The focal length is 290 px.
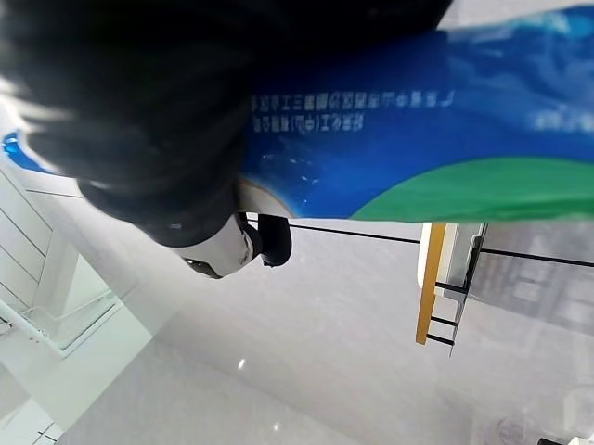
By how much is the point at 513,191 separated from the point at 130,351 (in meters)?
1.932

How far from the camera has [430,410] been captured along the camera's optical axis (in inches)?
31.08

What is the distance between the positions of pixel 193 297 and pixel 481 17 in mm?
1073

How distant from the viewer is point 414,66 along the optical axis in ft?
0.211

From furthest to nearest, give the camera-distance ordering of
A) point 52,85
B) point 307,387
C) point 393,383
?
point 307,387, point 393,383, point 52,85

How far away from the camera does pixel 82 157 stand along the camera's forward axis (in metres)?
0.066

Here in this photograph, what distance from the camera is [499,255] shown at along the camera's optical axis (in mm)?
455

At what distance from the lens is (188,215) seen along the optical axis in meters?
0.087

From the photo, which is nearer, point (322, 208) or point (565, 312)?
point (322, 208)

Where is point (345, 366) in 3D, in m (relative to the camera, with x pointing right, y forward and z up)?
(0.190, 0.882, -0.393)

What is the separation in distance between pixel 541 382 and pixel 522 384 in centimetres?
3.8

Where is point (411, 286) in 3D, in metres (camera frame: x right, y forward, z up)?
(0.259, 0.587, -0.101)

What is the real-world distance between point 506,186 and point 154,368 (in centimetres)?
180.8

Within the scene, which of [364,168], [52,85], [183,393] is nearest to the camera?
[52,85]

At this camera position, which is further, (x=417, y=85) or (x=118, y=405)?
(x=118, y=405)

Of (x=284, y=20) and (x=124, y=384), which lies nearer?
(x=284, y=20)

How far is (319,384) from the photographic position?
1043 mm

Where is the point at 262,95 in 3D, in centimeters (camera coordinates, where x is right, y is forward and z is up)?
(-0.6, 8.1, 3.9)

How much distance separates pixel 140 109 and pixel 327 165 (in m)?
0.051

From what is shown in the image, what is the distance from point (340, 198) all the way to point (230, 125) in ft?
0.129

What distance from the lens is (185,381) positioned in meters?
1.472

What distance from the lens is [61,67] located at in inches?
2.02

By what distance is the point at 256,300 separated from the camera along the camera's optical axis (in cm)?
91.7
